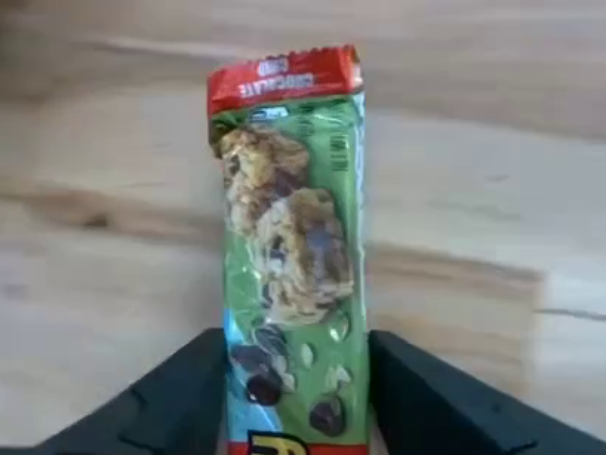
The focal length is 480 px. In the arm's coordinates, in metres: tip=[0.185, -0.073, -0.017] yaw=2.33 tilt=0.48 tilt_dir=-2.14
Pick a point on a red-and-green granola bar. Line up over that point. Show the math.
Red-and-green granola bar: at (289, 223)
Where the gripper would land: (307, 355)
Offset right in the picture ≈ -0.002 m
Offset up in the picture ≈ 0.025 m
Picture right, in the arm's axes = (cos(yaw), sin(yaw)) = (cos(2.33), sin(2.33)) = (-0.688, 0.725)
Picture up, in the arm's axes = (-sin(yaw), cos(yaw)) = (-0.725, -0.688)
Move = offset right * picture right + offset up * picture up = -0.002 * (-0.688, 0.725) + 0.025 * (-0.725, -0.688) = (-0.017, -0.019) m
Goal = tip + move = (0.185, -0.073) + (-0.017, -0.019) = (0.168, -0.092) m
Distance to move = sqrt((-0.017)^2 + (-0.019)^2) = 0.025 m
Lined up before the move (within 0.02 m)? 0.025 >= 0.02, so no
